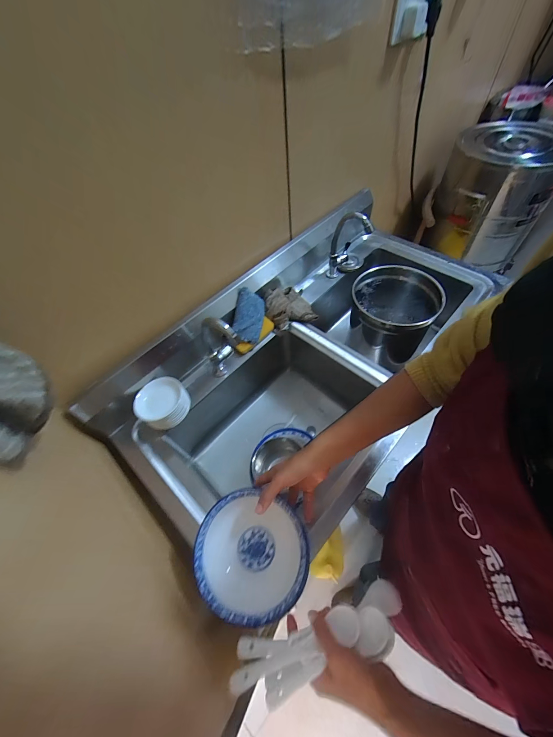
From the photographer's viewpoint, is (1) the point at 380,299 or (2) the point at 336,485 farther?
(1) the point at 380,299

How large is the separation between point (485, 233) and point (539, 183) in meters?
0.188

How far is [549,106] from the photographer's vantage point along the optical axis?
116.4cm

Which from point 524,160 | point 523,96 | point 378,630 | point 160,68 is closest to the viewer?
point 378,630

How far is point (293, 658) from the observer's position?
0.333 meters

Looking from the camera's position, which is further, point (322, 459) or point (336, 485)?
point (336, 485)

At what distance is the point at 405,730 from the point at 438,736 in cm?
2.8

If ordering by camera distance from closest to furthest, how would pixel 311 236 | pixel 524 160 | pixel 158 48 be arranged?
pixel 158 48
pixel 311 236
pixel 524 160

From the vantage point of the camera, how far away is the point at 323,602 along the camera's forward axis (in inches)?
40.87

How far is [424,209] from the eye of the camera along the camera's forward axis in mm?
1110

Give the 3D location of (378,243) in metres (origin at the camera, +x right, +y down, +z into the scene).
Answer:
(0.333, -0.409, 0.920)

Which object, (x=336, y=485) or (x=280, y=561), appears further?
(x=336, y=485)

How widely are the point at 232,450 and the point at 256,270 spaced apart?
1.562 ft

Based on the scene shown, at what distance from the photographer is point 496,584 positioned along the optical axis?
0.596 feet

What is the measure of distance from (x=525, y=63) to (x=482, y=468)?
6.295 feet

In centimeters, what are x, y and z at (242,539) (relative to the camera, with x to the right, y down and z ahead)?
(-5.3, 27.1, 44.7)

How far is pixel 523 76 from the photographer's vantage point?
4.130 feet

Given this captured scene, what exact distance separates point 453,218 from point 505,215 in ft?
0.531

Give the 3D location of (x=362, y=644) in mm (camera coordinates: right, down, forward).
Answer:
(103, 330, 337)

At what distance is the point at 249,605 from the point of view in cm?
37.8

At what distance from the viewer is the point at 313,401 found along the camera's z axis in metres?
0.808

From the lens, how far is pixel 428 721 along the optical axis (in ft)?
0.913

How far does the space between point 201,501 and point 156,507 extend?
0.286 ft
